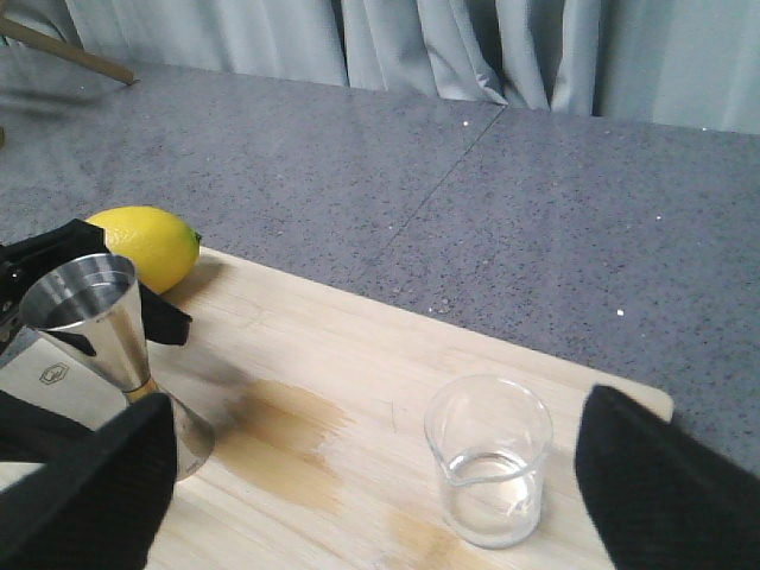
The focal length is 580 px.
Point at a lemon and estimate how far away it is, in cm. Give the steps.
Location: (146, 234)
Opposite edges: (118, 208), (186, 273)
Size in pixels = √((186 − 118)² + (273 − 208)²) = 94 px
Real size ≈ 6.0 cm
Distance from the camera = focal length × real size ÷ size in pixels = 580 × 6.0 ÷ 94 = 37.0 cm
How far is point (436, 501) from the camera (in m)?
0.273
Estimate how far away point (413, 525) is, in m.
0.266
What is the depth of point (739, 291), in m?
0.374
